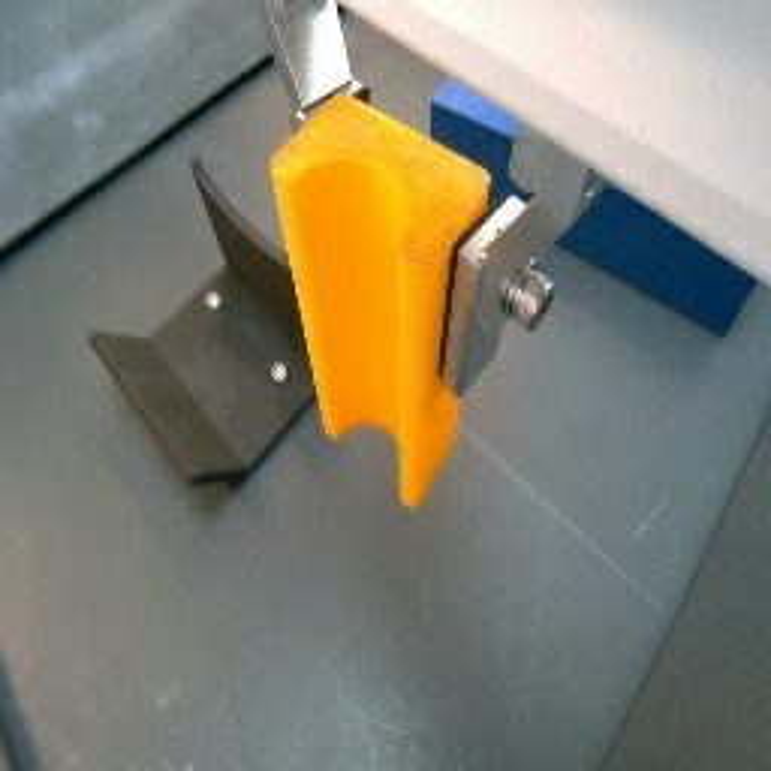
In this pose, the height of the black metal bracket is 6 centimeters.
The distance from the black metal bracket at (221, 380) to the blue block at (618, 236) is 27 centimeters.
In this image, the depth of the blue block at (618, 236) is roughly 30 centimeters.
